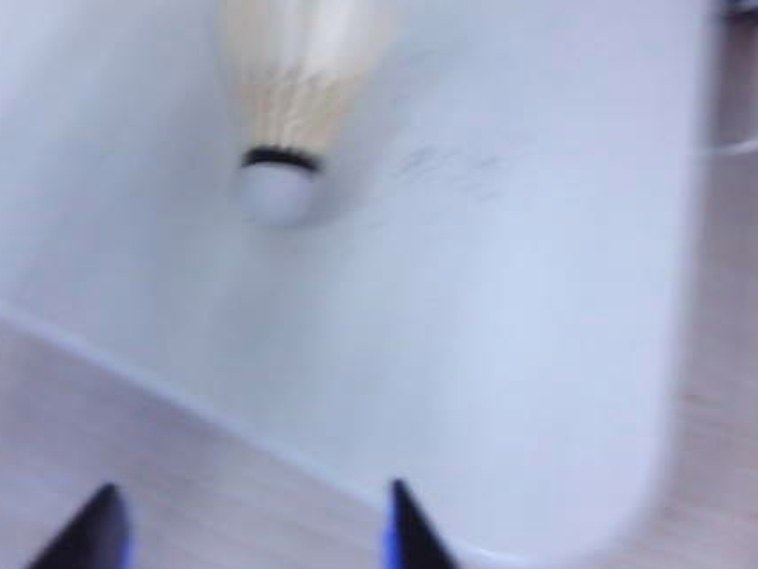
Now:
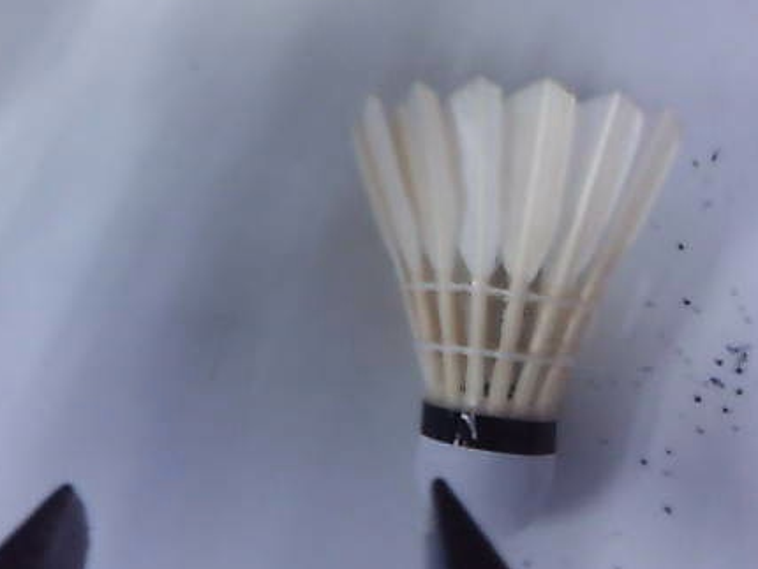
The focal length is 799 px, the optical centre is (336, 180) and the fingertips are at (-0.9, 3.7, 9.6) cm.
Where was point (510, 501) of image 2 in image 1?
[301, 197]
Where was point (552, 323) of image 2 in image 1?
[324, 101]
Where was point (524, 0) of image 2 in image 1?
out of view
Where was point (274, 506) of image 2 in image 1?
[148, 218]
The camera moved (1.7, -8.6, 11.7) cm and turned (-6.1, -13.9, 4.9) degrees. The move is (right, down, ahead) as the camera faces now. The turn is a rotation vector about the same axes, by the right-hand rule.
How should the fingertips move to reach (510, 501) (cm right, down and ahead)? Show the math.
Match in image 1: (301, 197)
Lens distortion: small
With the camera's turn undone = (301, 197) rotated by (6.1, 13.9, -4.9) degrees = (495, 105)
Parallax in y = 105 - 501 = -396 px
Pixels from centre = 105 - 180 = -75 px
Depth = (focal length * move down - pixels from centre * move ahead) / parallax = (799 * (-8.6) - (-75) * 11.7) / (-396) = (-6871.4 - (-877.5)) / (-396) = -5993.9 / (-396) = 15.1 cm
Right of the camera = (x - centre x) * depth / focal length = (510 - 336) * 15.1 / 799 = 3.3 cm
Down from the camera = (y - centre y) * depth / focal length = (501 - 180) * 15.1 / 799 = 6.1 cm
From the fingertips = (right, down, depth) - fingertips = (3.3, 6.1, 15.1) - (-0.9, 3.7, 9.6) = (4.2, 2.4, 5.5) cm
Between the fingers? no
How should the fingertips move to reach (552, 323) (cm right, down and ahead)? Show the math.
Match in image 1: (324, 101)
Lens distortion: small
With the camera's turn undone = (324, 101) rotated by (6.1, 13.9, -4.9) degrees = (512, 3)
Parallax in y = 3 - 323 = -320 px
Pixels from centre = 3 - 180 = -177 px
Depth = (focal length * move down - pixels from centre * move ahead) / parallax = (799 * (-8.6) - (-177) * 11.7) / (-320) = (-6871.4 - (-2070.9)) / (-320) = -4800.5 / (-320) = 15.0 cm
Right of the camera = (x - centre x) * depth / focal length = (552 - 336) * 15.0 / 799 = 4.1 cm
Down from the camera = (y - centre y) * depth / focal length = (323 - 180) * 15.0 / 799 = 2.7 cm
From the fingertips = (right, down, depth) - fingertips = (4.1, 2.7, 15.0) - (-0.9, 3.7, 9.6) = (5.0, -1.0, 5.4) cm
Between the fingers? no
